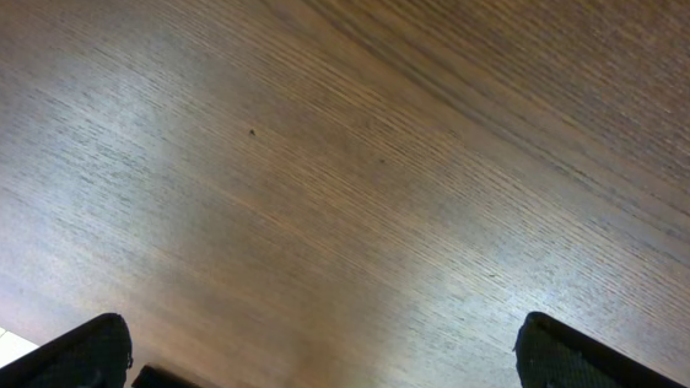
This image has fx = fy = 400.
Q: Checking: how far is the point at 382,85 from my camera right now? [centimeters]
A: Roughly 17.6 centimeters from the viewpoint.
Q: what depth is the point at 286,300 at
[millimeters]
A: It's roughly 262 millimeters from the lens.
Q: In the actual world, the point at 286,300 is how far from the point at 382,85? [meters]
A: 0.156 meters
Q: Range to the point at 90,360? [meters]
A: It's 0.077 meters away.
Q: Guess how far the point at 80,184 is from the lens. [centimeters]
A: About 24.0 centimeters from the camera.
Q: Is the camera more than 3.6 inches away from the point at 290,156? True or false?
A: True.
